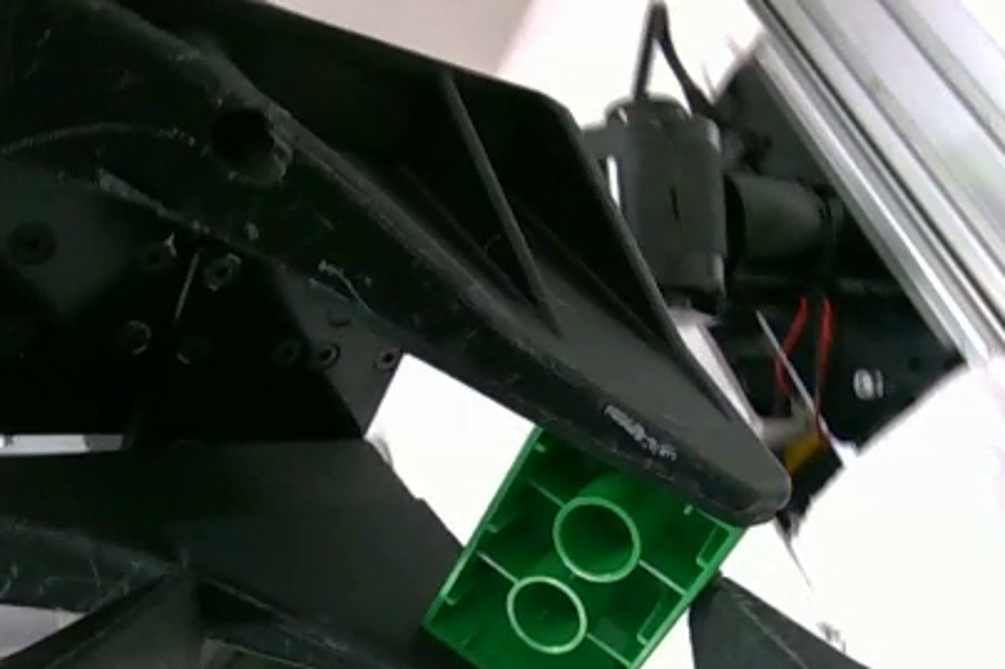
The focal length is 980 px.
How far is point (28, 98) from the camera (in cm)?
10.4
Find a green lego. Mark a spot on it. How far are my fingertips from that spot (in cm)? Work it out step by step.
Where the fingertips would meet: at (441, 596), depth: about 14.9 cm
Green lego: at (583, 565), depth: about 13.5 cm
Ahead = object depth - fingertip depth = 13.5 - 14.9 = -1.4 cm
Right of the fingertips: about 2.0 cm
Down from the fingertips: about -0.6 cm
Distance = sqrt(ahead^2 + right^2 + down^2) = sqrt((-1.4)^2 + 2.0^2 + (-0.6)^2) = 2.5 cm
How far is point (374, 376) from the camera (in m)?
0.188
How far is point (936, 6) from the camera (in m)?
0.411
